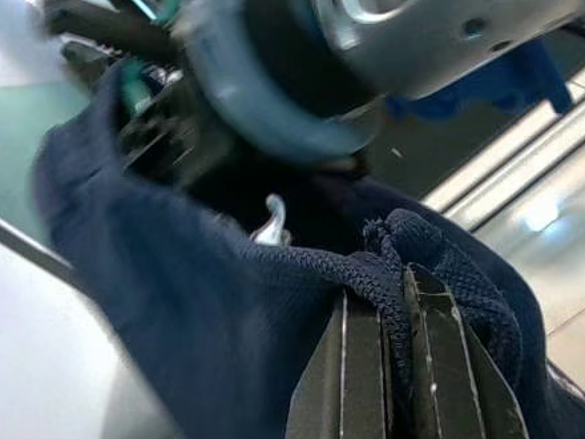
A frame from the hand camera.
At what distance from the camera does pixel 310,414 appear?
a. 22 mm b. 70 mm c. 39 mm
b. 70 mm
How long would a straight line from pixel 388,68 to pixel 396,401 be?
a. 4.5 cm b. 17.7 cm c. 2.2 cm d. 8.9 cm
d. 8.9 cm
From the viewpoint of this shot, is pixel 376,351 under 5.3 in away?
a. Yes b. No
a. Yes
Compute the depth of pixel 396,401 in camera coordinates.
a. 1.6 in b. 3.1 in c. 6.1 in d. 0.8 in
b. 3.1 in
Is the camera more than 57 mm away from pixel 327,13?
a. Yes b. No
a. Yes
